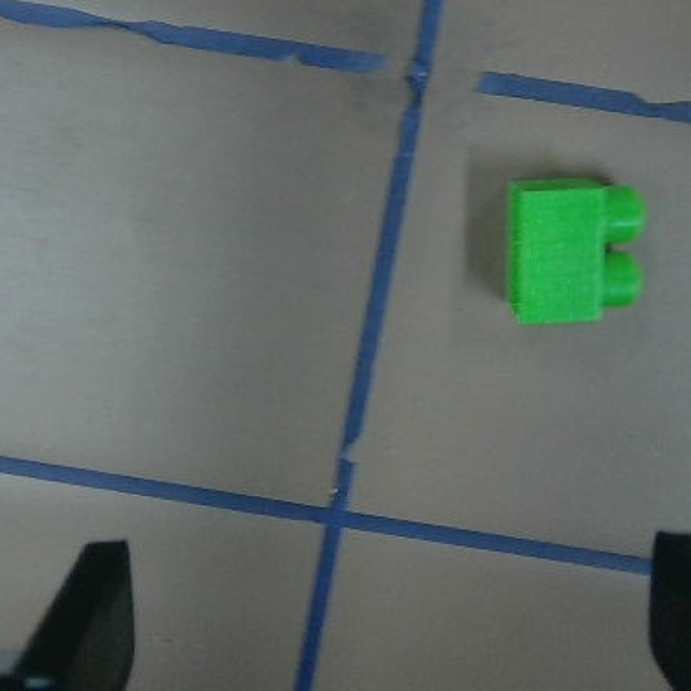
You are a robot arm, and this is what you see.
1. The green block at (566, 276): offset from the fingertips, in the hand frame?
9.9 centimetres to the right; 2.0 centimetres up; 23.6 centimetres forward
